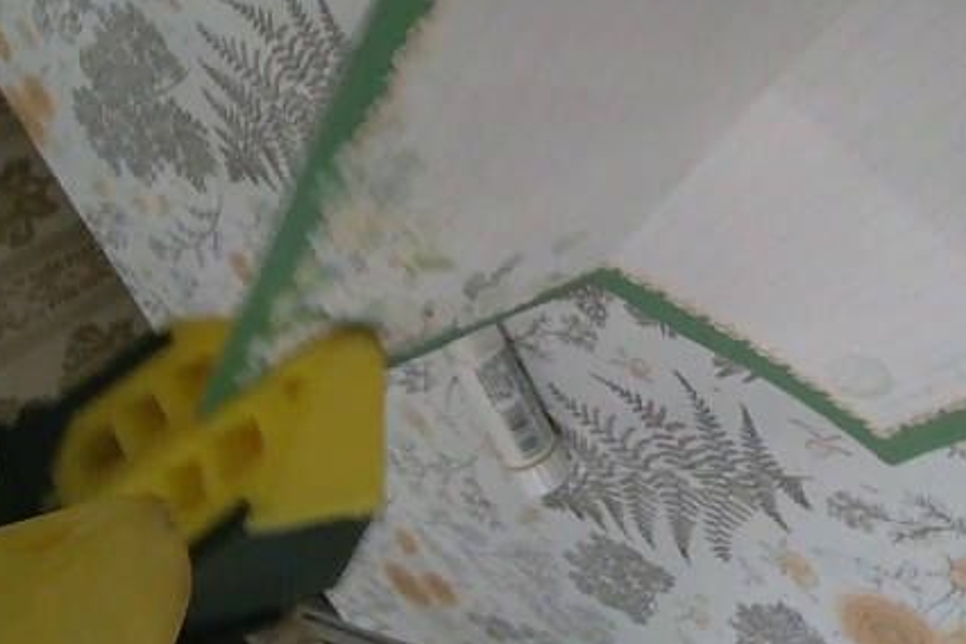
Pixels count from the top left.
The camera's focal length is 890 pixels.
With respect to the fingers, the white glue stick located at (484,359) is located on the left.
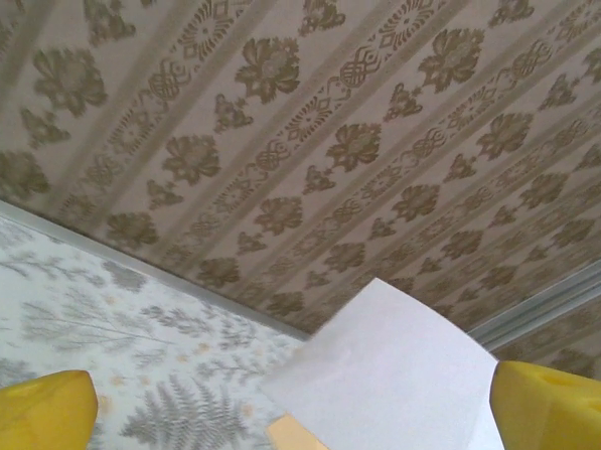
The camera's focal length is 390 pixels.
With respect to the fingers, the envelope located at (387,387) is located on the right.
